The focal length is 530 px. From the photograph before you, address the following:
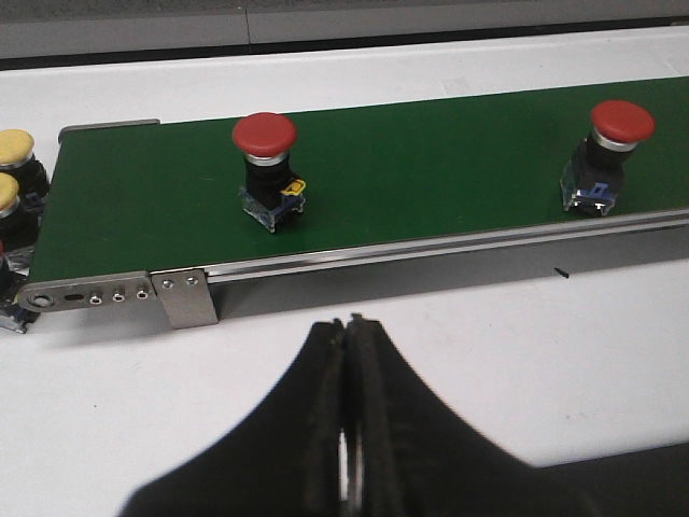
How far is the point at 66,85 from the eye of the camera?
574mm

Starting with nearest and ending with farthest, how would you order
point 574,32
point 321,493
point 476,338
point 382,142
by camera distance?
point 321,493
point 476,338
point 382,142
point 574,32

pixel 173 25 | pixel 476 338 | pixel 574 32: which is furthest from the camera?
pixel 574 32

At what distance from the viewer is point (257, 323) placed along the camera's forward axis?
39.9cm

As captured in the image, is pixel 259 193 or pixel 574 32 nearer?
pixel 259 193

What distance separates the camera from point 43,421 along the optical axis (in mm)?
349

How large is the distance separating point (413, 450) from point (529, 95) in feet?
1.50

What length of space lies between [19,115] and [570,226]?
53.0 centimetres

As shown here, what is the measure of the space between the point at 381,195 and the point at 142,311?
0.20 meters

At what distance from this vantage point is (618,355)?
38.9 centimetres

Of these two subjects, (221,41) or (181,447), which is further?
(221,41)

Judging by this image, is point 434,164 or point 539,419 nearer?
point 539,419

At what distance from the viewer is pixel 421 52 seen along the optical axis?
634 mm

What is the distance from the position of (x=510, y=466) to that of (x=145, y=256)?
0.32 meters

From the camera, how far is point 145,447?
1.119 feet

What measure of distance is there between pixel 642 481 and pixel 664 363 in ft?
0.30

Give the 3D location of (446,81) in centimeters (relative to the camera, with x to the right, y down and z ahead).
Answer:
(11.4, -17.3, 59.8)

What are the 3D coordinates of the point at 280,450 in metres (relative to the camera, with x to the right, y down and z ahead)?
(-0.008, 0.028, 0.068)

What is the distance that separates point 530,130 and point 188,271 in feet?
0.96

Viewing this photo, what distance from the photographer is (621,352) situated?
1.282 feet

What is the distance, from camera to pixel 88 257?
34.7 cm

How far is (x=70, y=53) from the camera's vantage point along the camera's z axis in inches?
23.44

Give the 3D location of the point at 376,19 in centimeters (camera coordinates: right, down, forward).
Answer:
(3.6, -25.2, 62.3)
